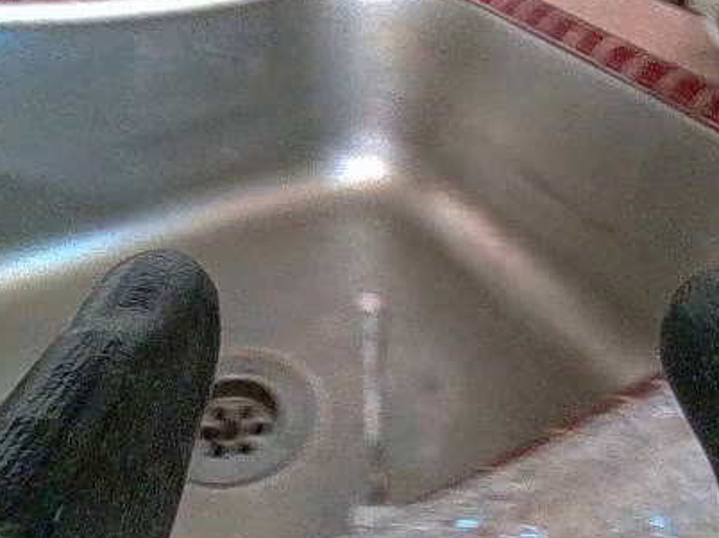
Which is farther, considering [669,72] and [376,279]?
[376,279]

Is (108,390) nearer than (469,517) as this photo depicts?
Yes

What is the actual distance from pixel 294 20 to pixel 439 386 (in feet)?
0.706

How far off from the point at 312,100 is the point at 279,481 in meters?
0.228

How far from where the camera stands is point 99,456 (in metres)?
0.069

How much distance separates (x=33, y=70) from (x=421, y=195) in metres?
0.228

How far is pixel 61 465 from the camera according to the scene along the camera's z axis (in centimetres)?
6.5

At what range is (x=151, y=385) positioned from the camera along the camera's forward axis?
0.263 feet

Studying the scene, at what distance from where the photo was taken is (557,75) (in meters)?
0.355

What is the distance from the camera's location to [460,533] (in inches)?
4.39

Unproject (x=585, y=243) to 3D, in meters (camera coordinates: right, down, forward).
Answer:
(0.118, -0.013, 0.369)

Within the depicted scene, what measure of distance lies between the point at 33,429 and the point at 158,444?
0.017 metres

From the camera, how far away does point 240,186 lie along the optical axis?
45.1 cm

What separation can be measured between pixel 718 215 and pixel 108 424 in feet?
0.936

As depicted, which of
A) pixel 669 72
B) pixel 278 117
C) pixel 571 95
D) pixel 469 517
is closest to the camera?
pixel 469 517

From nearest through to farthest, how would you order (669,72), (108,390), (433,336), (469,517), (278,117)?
(108,390)
(469,517)
(669,72)
(433,336)
(278,117)

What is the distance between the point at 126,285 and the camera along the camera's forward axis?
9.4 centimetres

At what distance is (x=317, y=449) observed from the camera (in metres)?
0.339

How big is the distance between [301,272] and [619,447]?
31.7 cm

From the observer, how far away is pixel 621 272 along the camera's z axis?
35.3cm

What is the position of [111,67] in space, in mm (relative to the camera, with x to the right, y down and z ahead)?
(-125, -102, 372)

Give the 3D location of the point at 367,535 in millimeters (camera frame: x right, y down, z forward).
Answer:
(1, 41, 111)

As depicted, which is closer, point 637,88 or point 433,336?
point 637,88
